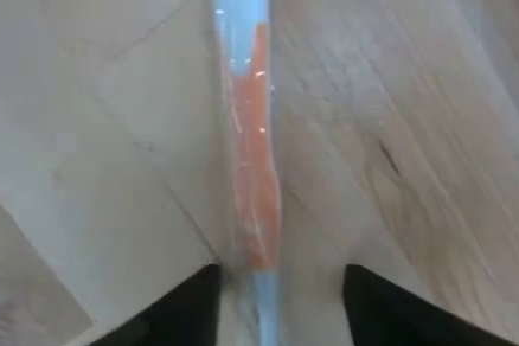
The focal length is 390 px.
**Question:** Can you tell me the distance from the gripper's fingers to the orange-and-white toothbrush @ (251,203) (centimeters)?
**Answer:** 3.9 cm

